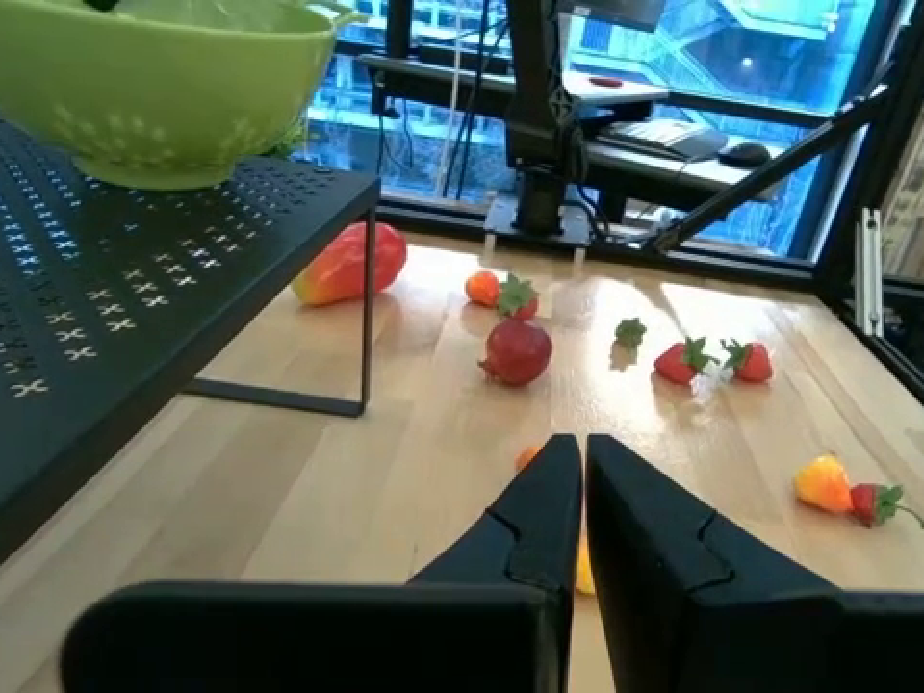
1. From the camera's view, the red fruit at x=520, y=345 is on which side of the red strawberry at x=747, y=362: right or left?
[a] right [b] left
[b] left
2. Would a gripper entering from the left border of the photo reach the red strawberry at x=747, y=362 sooner than one entering from the right border?
[a] yes [b] no
[b] no
